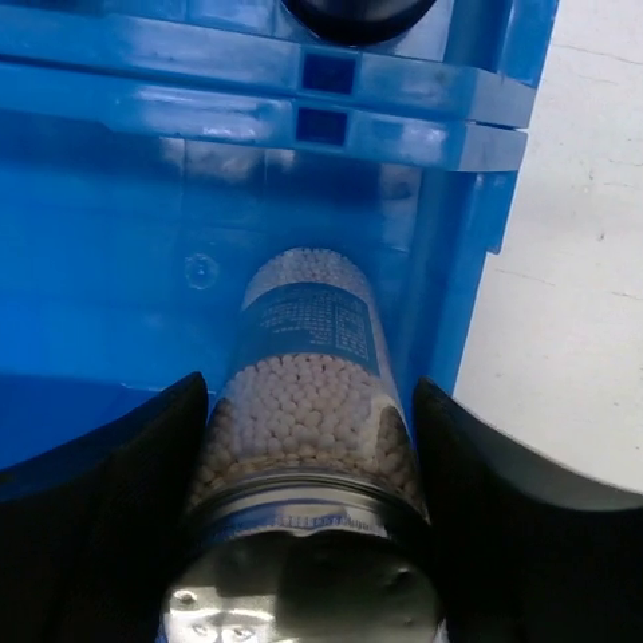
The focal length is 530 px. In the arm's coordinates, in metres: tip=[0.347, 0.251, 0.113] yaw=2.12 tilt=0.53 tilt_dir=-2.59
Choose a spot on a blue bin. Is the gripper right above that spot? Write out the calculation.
Blue bin: at (97, 206)
Spot straight below the gripper: (309, 387)
Gap right in the image: about -0.095 m
Gap up in the image: about 0.037 m
Image right, in the arm's axes = (cos(yaw), sin(yaw)) = (cos(2.12), sin(2.12)) = (-0.522, 0.853)
Image up, in the arm's axes = (-sin(yaw), cos(yaw)) = (-0.853, -0.522)
Move = gap right * image right + gap up * image up = -0.095 * (-0.522, 0.853) + 0.037 * (-0.853, -0.522) = (0.018, -0.100) m
New position = tip + move = (0.347, 0.251) + (0.018, -0.100) = (0.365, 0.151) m
Length of the move = sqrt(0.018^2 + (-0.100)^2) = 0.102 m
Lined up (within 0.02 m)? 0.102 >= 0.02, so no
